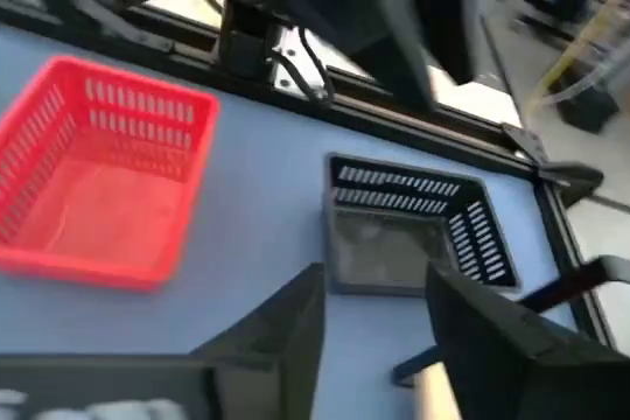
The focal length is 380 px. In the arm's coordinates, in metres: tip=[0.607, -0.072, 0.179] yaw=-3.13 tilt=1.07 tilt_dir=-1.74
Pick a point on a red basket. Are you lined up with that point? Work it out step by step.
Red basket: pixel (86, 163)
Where the gripper would land if it went straight down: (268, 401)
Gap right in the picture: about -0.153 m
Gap up in the picture: about 0.142 m
Picture right, in the arm's axes = (cos(yaw), sin(yaw)) = (cos(-3.13), sin(-3.13)) = (-1.000, -0.012)
Picture up, in the arm's axes = (-sin(yaw), cos(yaw)) = (0.012, -1.000)
Move = gap right * picture right + gap up * picture up = -0.153 * (-1.000, -0.012) + 0.142 * (0.012, -1.000) = (0.155, -0.140) m
New position = tip + move = (0.607, -0.072) + (0.155, -0.140) = (0.762, -0.212) m
Length of the move = sqrt(0.155^2 + (-0.140)^2) = 0.209 m
Lined up (within 0.02 m)? 0.209 >= 0.02, so no
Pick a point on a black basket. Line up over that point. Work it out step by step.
Black basket: pixel (411, 217)
Where the gripper would land if it went straight down: (268, 401)
Gap right in the picture: about 0.115 m
Gap up in the picture: about 0.170 m
Picture right, in the arm's axes = (cos(yaw), sin(yaw)) = (cos(-3.13), sin(-3.13)) = (-1.000, -0.012)
Picture up, in the arm's axes = (-sin(yaw), cos(yaw)) = (0.012, -1.000)
Move = gap right * picture right + gap up * picture up = 0.115 * (-1.000, -0.012) + 0.170 * (0.012, -1.000) = (-0.113, -0.171) m
New position = tip + move = (0.607, -0.072) + (-0.113, -0.171) = (0.494, -0.243) m
Length of the move = sqrt((-0.113)^2 + (-0.171)^2) = 0.205 m
Lined up to begin with (within 0.02 m)? 0.205 >= 0.02, so no
